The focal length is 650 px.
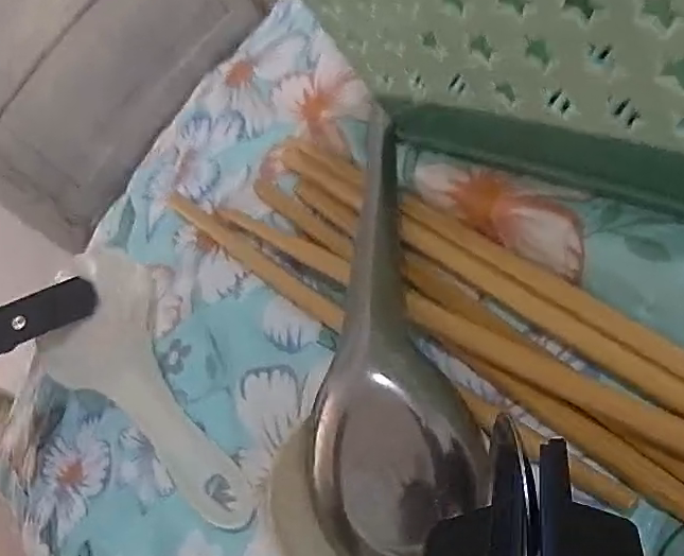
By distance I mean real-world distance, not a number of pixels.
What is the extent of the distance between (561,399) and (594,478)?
0.021 m

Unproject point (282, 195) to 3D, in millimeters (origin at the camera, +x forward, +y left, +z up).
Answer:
(255, 24, 32)

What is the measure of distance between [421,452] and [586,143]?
0.291 feet

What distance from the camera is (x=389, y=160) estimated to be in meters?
0.225

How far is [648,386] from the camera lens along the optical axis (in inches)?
5.08

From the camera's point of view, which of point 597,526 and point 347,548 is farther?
point 347,548

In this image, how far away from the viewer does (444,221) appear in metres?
0.192

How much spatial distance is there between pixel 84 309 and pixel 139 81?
1.590m

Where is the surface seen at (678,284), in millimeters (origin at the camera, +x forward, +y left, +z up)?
(136, -77, -1)

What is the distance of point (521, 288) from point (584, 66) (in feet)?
0.193

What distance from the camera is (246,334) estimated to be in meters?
0.227

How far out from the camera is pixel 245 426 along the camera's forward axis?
0.207m

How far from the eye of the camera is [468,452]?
140 mm

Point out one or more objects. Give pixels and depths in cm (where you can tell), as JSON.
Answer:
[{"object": "metal spoon", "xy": [508, 458]}, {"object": "bamboo chopsticks", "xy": [630, 374], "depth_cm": 13.3}]

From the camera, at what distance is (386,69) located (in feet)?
0.675

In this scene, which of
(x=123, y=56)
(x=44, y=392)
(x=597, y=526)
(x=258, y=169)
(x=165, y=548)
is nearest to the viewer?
(x=597, y=526)

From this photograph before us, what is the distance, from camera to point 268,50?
316 millimetres

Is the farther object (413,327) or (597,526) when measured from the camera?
(413,327)
